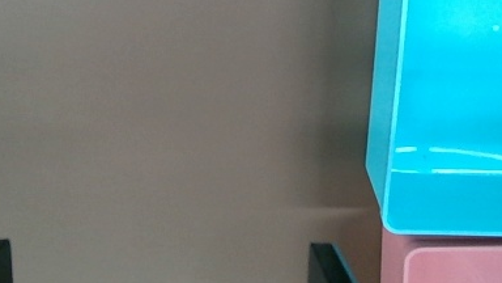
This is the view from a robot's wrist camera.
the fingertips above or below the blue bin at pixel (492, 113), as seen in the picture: Below.
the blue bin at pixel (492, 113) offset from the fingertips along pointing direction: 0.329 m.
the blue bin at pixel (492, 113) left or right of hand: Right.
